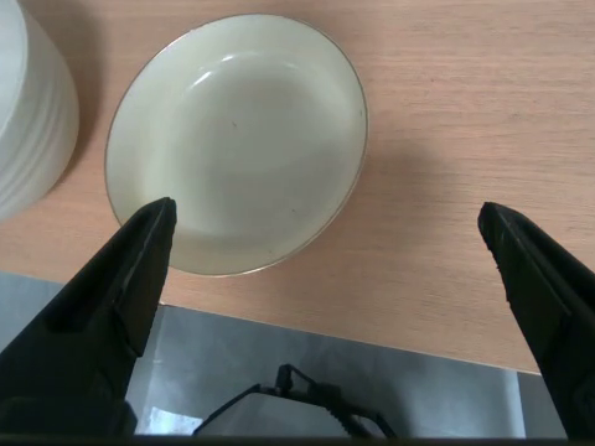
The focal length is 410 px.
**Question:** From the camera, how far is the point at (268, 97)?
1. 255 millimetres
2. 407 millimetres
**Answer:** 1

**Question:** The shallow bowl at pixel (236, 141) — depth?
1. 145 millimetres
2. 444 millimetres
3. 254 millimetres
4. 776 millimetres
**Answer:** 3

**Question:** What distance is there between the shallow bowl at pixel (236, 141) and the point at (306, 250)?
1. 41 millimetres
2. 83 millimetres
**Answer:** 2

